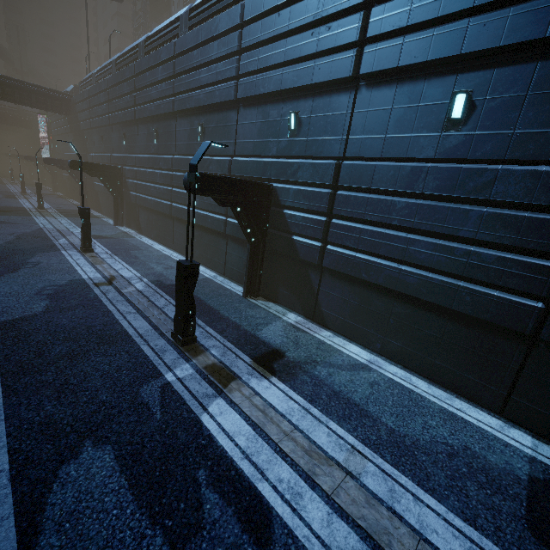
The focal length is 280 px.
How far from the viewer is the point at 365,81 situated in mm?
8359

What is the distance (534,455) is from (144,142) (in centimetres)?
2446

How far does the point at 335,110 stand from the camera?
9164 mm

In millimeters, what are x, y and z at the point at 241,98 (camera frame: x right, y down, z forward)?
(-1440, -7686, 11969)

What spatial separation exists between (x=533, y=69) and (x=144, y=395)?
36.0 feet

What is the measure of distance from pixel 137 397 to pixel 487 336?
852 centimetres

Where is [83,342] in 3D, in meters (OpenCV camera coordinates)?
(-5.29, 1.87, 7.61)

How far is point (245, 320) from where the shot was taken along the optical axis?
33.5 feet

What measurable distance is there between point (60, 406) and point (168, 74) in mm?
17892

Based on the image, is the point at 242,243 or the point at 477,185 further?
the point at 242,243

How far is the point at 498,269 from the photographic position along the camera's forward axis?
6.48 m

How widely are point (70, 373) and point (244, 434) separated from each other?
436 centimetres

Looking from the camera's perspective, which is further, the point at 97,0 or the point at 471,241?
the point at 97,0

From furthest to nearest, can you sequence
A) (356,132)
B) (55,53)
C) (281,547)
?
(55,53) > (356,132) > (281,547)

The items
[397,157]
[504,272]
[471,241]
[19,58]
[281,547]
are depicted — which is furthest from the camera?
[19,58]

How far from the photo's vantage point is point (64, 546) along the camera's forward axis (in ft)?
11.5

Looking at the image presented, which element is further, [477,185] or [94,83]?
[94,83]

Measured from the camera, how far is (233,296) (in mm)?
12289

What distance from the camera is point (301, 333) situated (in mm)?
9766

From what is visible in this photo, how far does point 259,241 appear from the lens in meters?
11.8

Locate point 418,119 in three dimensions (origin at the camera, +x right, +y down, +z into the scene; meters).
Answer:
(3.92, -4.24, 7.48)

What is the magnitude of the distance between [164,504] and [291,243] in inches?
336

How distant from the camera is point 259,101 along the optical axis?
37.9ft
